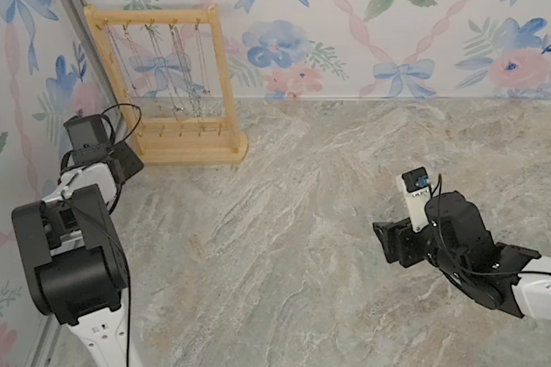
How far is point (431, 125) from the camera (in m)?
1.192
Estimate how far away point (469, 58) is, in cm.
117.9
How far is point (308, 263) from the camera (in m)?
0.969
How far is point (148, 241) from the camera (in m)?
0.995
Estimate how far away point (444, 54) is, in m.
1.164
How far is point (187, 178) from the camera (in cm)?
109.5
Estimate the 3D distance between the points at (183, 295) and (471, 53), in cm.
80.5
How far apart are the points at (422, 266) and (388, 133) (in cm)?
34.1
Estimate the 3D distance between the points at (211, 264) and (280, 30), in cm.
51.7
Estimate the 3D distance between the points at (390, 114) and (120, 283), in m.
0.784
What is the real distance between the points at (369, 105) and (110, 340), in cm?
80.6
